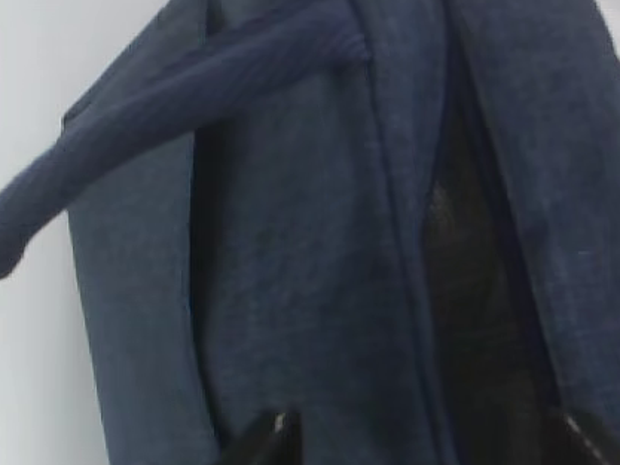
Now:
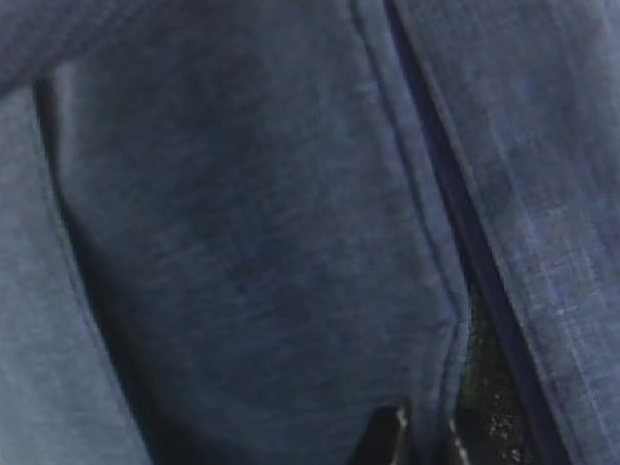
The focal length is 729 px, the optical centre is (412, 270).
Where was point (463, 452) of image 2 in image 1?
on the gripper
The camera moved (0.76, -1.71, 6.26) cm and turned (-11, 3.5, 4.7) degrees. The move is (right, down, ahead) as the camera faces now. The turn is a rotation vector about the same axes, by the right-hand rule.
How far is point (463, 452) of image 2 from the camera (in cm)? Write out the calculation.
Match in image 1: it moves with the camera, so can't triangulate
Estimated depth ≈ 10.4 cm
